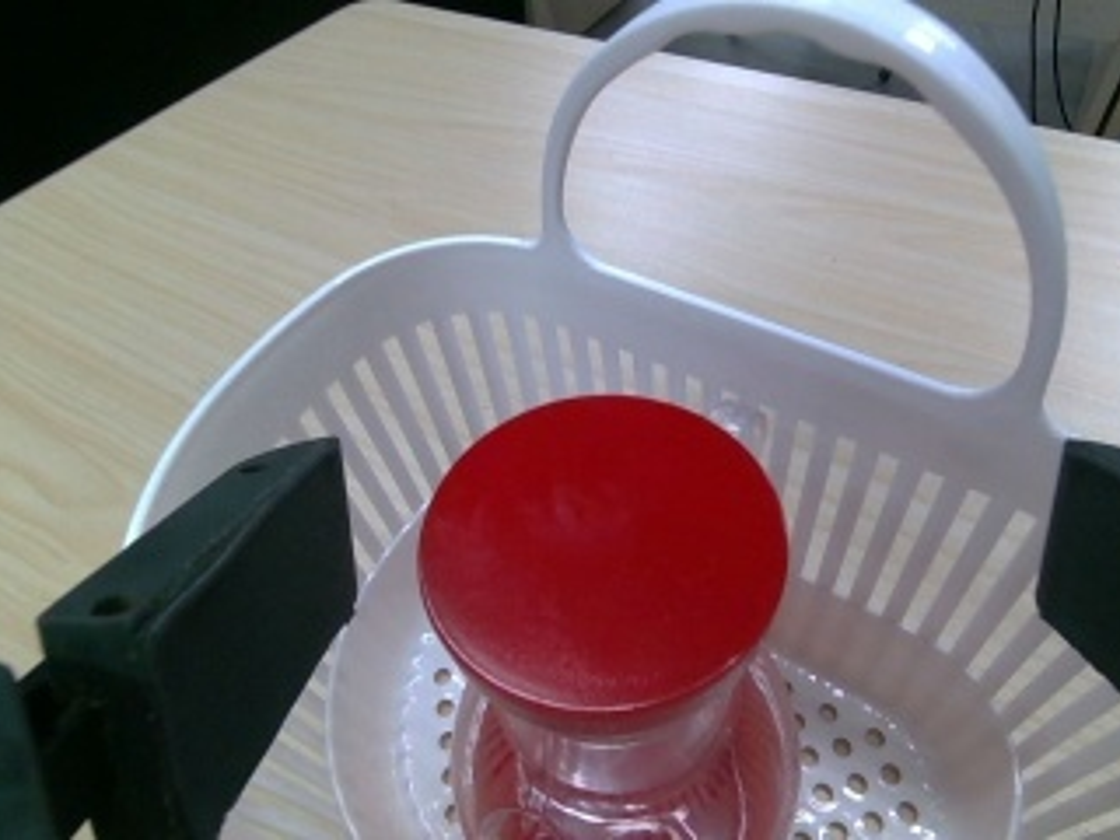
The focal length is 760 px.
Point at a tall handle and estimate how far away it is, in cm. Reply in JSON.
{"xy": [974, 110], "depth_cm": 9.1}
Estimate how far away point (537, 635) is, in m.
0.080
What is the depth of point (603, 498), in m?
0.091
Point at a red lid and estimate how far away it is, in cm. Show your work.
Pixel: (603, 533)
Edges: (456, 655), (750, 459)
Size in pixels = √((750 - 456)² + (655 - 459)²) = 353 px
True size ≈ 4.1 cm
Depth = focal length · true size / size in pixels = 760 · 4.1 / 353 = 8.8 cm
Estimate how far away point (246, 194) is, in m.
0.357
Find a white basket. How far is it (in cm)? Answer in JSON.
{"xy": [974, 740], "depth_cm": 16.5}
